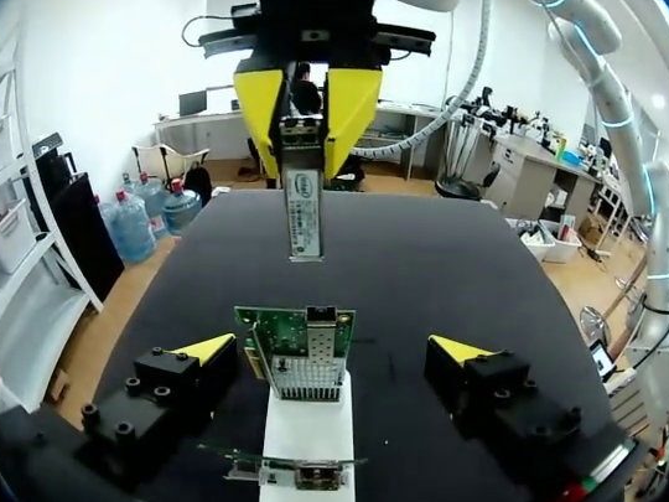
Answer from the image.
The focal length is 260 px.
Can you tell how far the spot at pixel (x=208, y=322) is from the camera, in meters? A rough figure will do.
About 0.29 meters from the camera.
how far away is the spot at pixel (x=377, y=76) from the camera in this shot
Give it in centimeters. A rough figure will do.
Approximately 11 centimeters.
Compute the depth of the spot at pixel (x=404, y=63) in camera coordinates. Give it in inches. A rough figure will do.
The depth is 85 inches.
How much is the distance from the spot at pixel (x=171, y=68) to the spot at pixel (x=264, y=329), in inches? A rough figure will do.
Approximately 125 inches.
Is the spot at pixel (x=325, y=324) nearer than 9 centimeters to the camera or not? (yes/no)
no
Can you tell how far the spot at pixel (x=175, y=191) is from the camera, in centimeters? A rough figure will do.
It's about 131 centimeters away.
